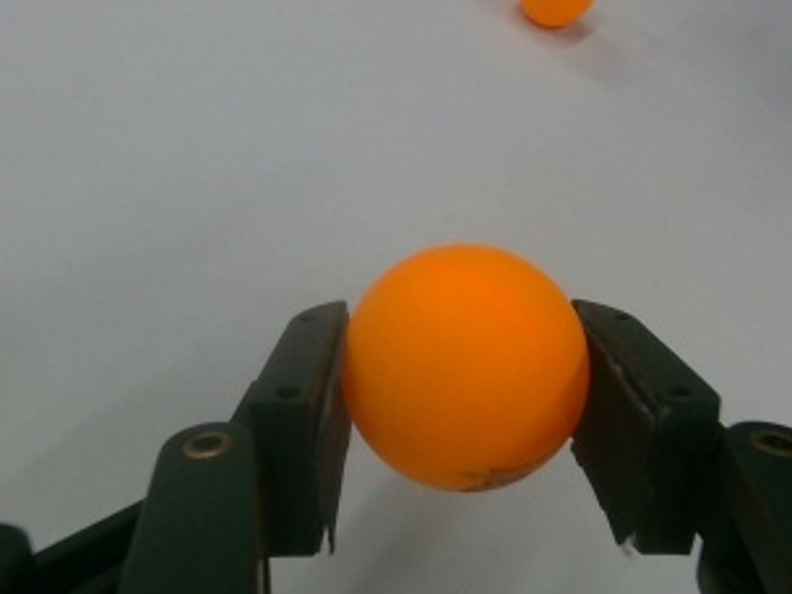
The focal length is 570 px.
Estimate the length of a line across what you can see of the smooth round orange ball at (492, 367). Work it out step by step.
Physical size ~ 3.5 cm
Edges: (345, 367), (587, 367)
Size in pixels = 587 - 345 = 242 px
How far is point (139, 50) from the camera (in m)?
0.228
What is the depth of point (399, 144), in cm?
22.3
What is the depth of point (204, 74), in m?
0.227
